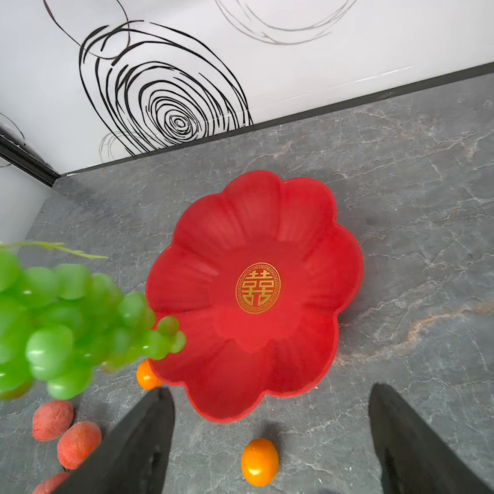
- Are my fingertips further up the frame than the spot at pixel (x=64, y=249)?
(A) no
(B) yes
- (A) no
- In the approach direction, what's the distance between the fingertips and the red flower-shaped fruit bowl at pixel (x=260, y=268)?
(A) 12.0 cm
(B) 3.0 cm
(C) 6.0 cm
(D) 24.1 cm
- (D) 24.1 cm
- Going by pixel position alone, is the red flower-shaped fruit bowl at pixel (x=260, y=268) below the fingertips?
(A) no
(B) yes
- (A) no
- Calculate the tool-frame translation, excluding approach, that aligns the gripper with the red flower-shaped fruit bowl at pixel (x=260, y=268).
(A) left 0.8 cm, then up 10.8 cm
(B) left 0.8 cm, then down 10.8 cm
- (B) left 0.8 cm, then down 10.8 cm
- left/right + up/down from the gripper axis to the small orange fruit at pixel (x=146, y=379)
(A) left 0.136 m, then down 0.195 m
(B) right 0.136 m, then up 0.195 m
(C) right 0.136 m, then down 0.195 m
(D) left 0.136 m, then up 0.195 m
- (A) left 0.136 m, then down 0.195 m
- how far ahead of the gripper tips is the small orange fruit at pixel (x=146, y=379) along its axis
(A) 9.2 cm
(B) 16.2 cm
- (B) 16.2 cm
